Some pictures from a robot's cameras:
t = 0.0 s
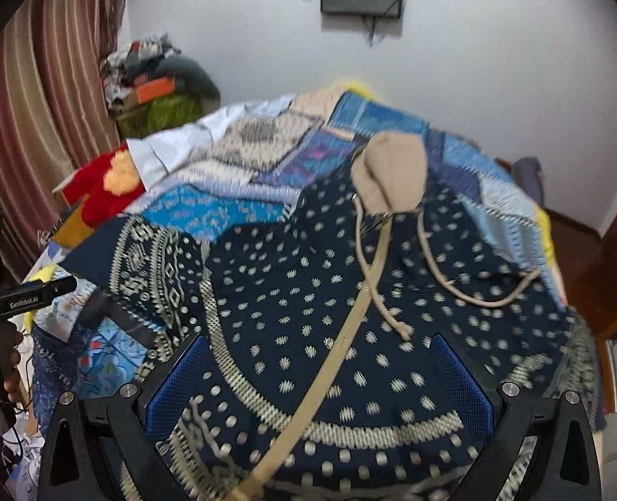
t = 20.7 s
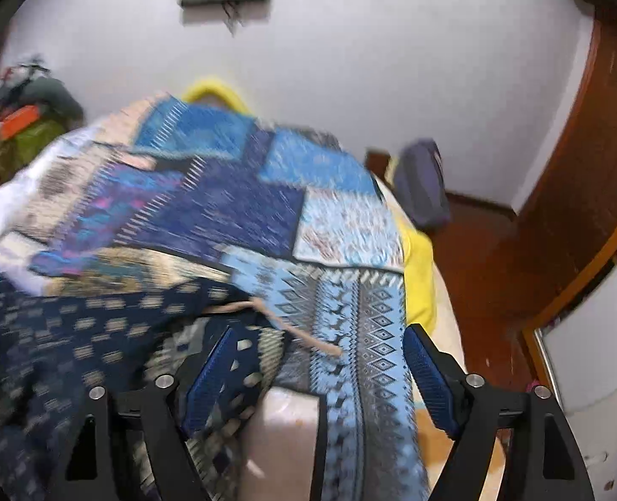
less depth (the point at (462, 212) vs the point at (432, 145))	The point at (432, 145).
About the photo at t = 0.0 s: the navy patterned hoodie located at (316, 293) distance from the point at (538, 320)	26.9cm.
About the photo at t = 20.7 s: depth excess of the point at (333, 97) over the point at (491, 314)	17.2cm.
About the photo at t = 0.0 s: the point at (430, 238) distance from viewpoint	29.5cm.
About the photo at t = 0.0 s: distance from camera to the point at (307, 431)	16.4cm.
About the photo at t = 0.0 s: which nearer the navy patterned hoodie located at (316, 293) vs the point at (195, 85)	The navy patterned hoodie located at (316, 293).
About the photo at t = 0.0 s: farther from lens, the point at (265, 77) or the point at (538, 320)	The point at (265, 77).
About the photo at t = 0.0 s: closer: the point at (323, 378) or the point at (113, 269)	The point at (323, 378).
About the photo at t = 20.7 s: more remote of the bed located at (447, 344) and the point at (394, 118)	The point at (394, 118).
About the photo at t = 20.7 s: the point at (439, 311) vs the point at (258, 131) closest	The point at (439, 311).
